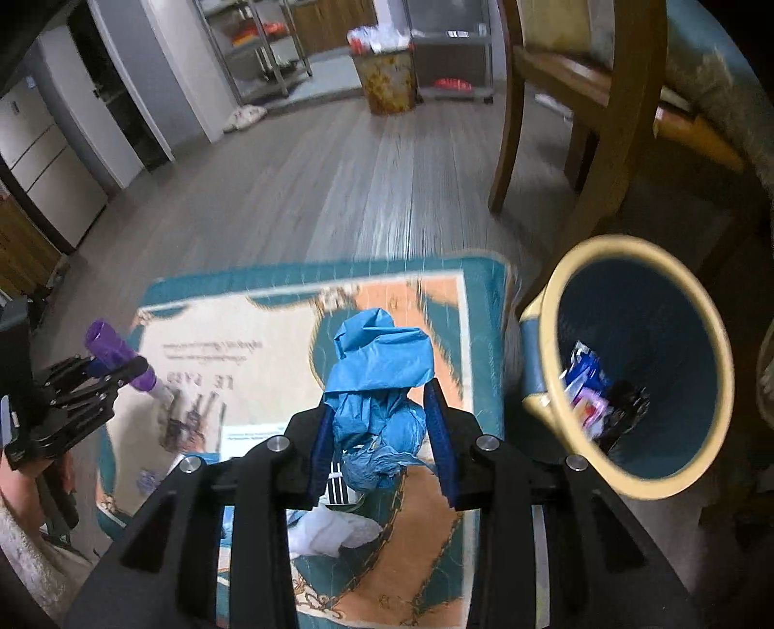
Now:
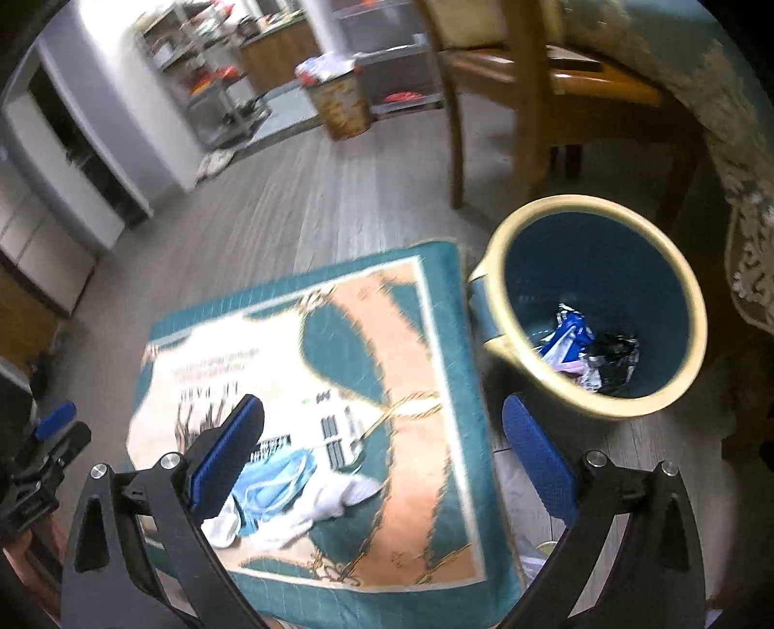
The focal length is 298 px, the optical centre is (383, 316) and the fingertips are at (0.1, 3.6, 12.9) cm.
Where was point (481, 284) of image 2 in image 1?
[534, 327]
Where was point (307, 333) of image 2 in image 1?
[321, 337]
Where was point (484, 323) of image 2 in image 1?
[529, 375]
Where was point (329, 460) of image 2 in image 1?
[329, 496]
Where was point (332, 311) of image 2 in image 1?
[353, 317]
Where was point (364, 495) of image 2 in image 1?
[363, 542]
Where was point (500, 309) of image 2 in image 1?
[549, 361]
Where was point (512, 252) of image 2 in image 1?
[567, 290]
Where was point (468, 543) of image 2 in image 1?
[461, 597]
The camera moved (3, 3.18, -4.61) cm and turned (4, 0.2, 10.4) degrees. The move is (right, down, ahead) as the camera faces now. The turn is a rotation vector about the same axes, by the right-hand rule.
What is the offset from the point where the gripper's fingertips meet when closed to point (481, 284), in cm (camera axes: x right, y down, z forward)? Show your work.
Match in image 1: (534, 327)
Lens distortion: too large to triangulate
Estimated depth ≈ 26.6 cm
Right of the camera ≈ 9.0 cm
Down from the camera ≈ -3.0 cm
Offset = (right, down, depth) − fingertips = (9.0, -3.0, 26.6) − (0.1, 3.6, 12.9) = (8.9, -6.6, 13.7) cm
Between the fingers? no
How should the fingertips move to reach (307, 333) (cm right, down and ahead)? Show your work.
Match in image 1: (321, 337)
Lens distortion: small
Corrected for the turn = (321, 337) rotated by (-4, -0.2, -10.4) degrees = (326, 369)
Disparity in y = 369 − 333 = 36 px
Pixels from centre = 369 − 316 = 53 px
Depth = (focal length × move down − pixels from centre × move ahead) / disparity = (298 × 3.18 − 53 × (-4.61)) / 36 = (947.64 − (-244.33)) / 36 = 1191.97 / 36 = 33.1 cm
Right of the camera ≈ -8.7 cm
Down from the camera ≈ 1.9 cm
Offset = (right, down, depth) − fingertips = (-8.7, 1.9, 33.1) − (0.1, 3.6, 12.9) = (-8.8, -1.7, 20.2) cm
Between the fingers? no
